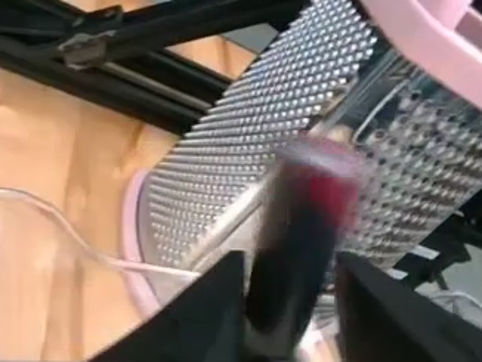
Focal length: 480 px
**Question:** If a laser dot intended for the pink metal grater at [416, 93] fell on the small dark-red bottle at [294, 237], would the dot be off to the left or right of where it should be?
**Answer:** left

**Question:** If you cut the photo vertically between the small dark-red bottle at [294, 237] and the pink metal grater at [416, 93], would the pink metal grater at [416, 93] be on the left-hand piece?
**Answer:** no

